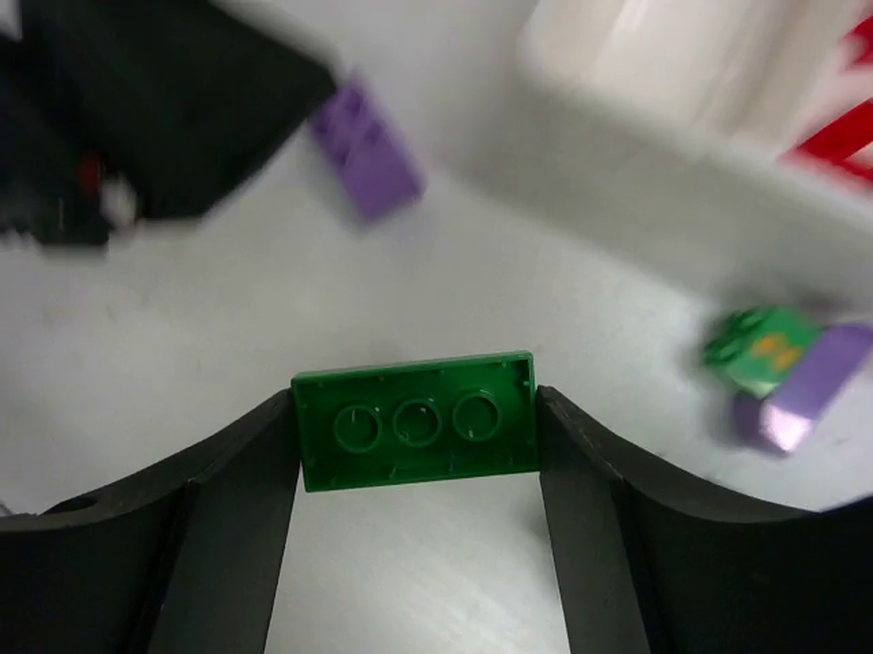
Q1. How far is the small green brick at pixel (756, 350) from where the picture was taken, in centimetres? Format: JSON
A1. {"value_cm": 21.8}

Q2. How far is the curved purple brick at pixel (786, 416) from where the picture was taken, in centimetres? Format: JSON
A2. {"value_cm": 21.7}

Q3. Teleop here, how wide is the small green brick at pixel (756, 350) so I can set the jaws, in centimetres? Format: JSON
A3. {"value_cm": 3.4}

